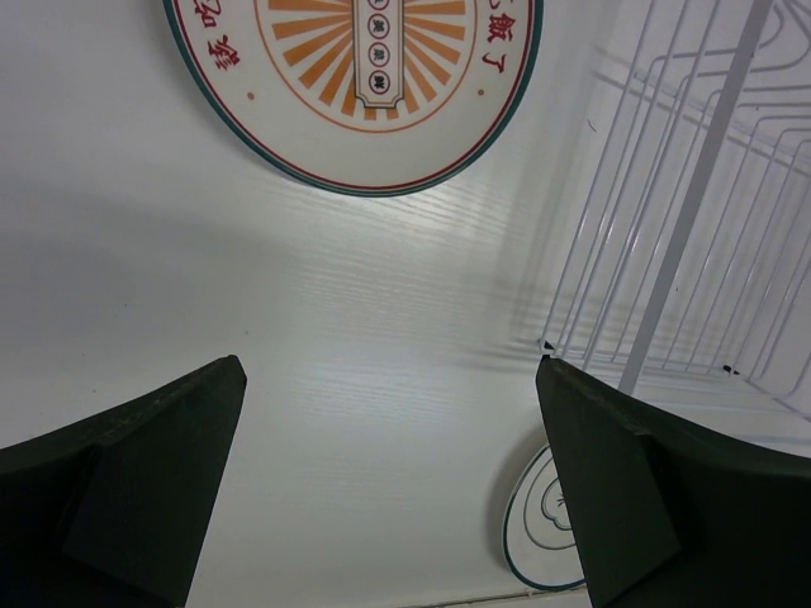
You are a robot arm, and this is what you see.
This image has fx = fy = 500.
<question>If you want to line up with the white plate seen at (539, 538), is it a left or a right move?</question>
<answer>The lateral correction needed for the white plate seen at (539, 538) is to the right.</answer>
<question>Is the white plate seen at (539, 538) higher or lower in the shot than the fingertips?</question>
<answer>The white plate seen at (539, 538) is lower in the shot.</answer>
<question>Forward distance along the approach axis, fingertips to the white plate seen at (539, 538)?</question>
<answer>To be level with the white plate seen at (539, 538), the gripper must still advance 0.040 meters.</answer>
